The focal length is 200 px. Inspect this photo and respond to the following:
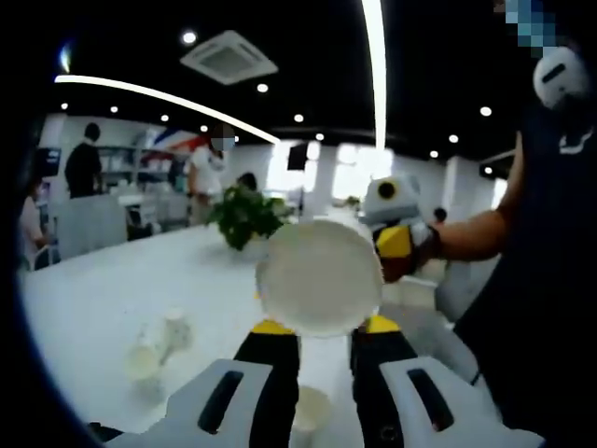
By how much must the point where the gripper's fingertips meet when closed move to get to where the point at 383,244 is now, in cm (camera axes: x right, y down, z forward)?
(5.2, -4.0, 2.1)

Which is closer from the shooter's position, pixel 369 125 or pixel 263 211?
pixel 263 211

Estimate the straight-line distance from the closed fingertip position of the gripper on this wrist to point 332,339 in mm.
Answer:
379

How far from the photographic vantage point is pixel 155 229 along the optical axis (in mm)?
1535

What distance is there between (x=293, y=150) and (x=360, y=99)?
192.9cm

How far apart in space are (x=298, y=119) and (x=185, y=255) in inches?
158.52

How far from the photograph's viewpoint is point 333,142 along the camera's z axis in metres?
5.292

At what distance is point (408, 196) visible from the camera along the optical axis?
0.764 ft

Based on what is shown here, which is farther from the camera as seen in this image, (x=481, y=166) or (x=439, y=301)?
(x=481, y=166)

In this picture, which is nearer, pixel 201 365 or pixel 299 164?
pixel 201 365

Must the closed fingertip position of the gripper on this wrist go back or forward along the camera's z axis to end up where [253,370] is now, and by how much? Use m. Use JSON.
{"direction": "back", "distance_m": 0.066}

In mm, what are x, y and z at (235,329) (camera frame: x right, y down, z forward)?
(-201, 240, 408)

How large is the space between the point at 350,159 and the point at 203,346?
550.2cm

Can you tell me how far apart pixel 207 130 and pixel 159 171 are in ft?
6.261

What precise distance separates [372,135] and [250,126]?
10.121 ft

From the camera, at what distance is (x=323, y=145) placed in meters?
5.364

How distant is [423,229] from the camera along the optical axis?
0.194 metres

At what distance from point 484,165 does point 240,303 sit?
5707 mm

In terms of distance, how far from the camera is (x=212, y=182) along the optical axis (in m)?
1.421

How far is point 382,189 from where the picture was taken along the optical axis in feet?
0.817

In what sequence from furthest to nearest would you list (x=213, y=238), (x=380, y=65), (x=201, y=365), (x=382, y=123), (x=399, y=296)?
1. (x=382, y=123)
2. (x=380, y=65)
3. (x=399, y=296)
4. (x=213, y=238)
5. (x=201, y=365)

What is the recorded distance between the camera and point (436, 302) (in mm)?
1086

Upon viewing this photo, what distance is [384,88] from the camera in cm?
194.3

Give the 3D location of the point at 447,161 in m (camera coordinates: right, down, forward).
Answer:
(3.509, -1.850, 4.383)

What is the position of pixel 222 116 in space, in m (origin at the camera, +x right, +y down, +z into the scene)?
(-2.096, -2.471, 3.449)

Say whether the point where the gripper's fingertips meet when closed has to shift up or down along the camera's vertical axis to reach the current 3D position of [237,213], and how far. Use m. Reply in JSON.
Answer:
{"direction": "up", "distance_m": 0.113}

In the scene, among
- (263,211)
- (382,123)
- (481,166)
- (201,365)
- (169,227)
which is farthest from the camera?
(481,166)
